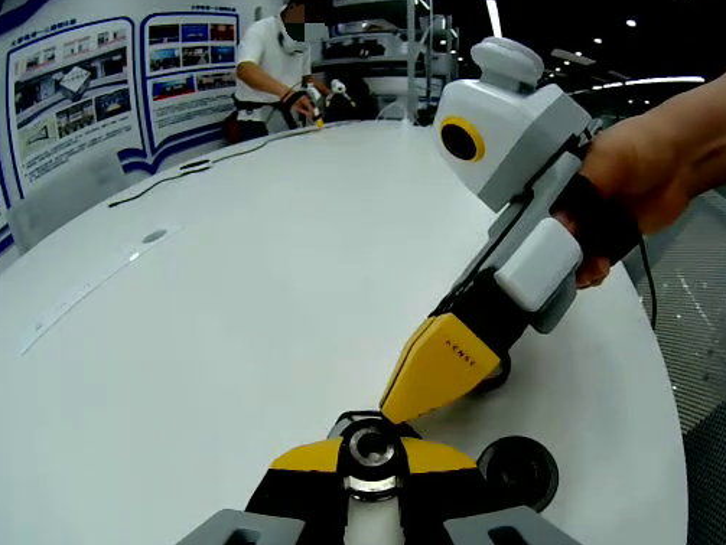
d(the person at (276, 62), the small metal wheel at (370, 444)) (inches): 62.9
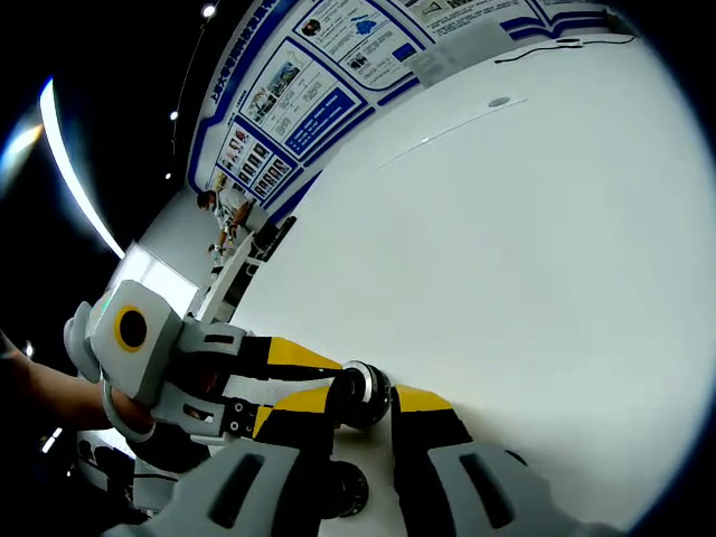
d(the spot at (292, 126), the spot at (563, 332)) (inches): 108.6
